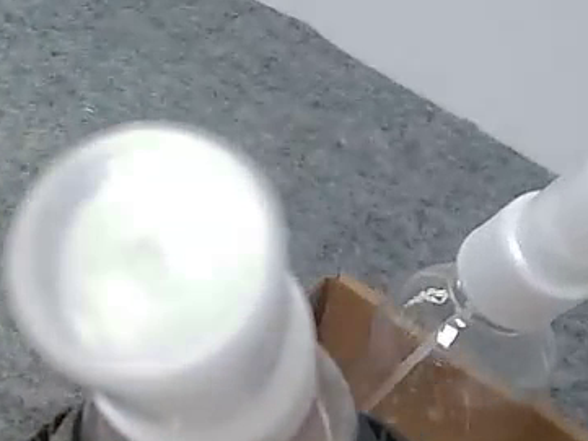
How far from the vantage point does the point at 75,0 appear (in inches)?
15.84

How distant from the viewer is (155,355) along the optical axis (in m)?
0.066

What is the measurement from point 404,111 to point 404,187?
55 mm

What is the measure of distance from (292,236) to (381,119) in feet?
0.316

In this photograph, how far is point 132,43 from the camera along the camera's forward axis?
390 mm

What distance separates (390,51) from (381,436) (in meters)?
0.305

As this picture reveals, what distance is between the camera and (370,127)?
38.2cm

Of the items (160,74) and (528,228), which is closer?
(528,228)

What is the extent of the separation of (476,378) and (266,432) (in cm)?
9.4

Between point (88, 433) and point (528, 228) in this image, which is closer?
point (88, 433)

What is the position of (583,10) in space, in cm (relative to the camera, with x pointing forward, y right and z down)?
(33.2, 12.2, -8.8)

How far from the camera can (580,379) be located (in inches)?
11.70

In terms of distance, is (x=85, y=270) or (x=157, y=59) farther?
(x=157, y=59)

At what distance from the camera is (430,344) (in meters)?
0.175

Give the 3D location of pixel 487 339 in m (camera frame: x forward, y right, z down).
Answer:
(0.168, 0.043, 0.027)

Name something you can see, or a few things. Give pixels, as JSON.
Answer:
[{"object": "capped bottle", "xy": [181, 296]}]

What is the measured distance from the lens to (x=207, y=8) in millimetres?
422

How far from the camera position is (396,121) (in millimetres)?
388
